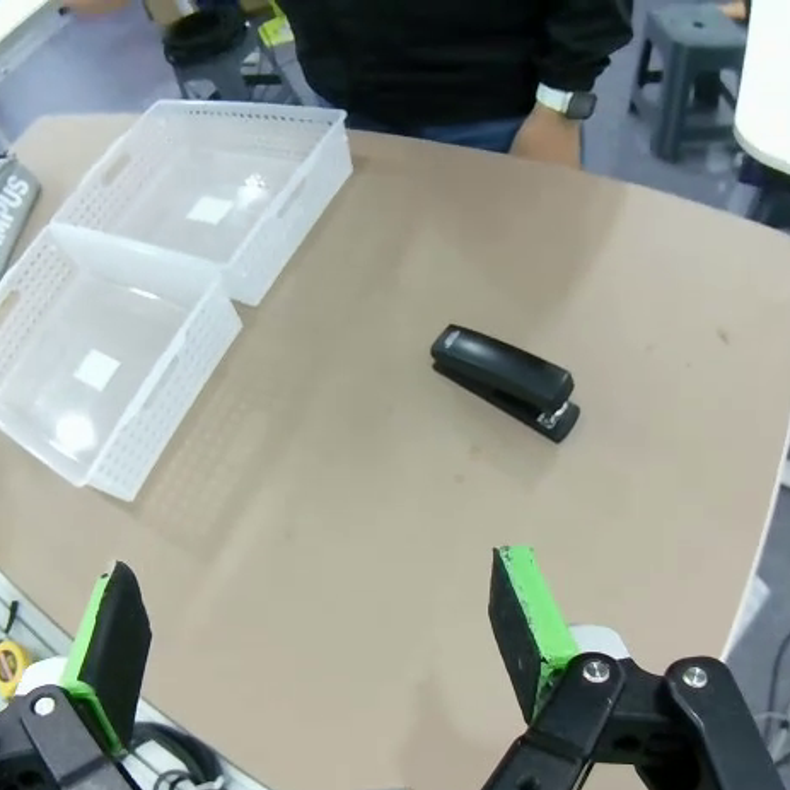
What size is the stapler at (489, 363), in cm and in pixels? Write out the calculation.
Real span ≈ 11.8 cm
Edge pixels: (440, 334), (577, 415)
Apparent span = √((577 - 440)² + (415 - 334)²) = 159 px
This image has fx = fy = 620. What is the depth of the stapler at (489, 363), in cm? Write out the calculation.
Depth = focal length × real span / apparent span = 620 × 11.8 / 159 = 46.0 cm
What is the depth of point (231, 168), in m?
0.667
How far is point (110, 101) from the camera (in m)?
2.558
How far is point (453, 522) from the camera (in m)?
0.438
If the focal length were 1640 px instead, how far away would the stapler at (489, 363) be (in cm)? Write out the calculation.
Depth = focal length × real span / apparent span = 1640 × 11.8 / 159 = 121.7 cm
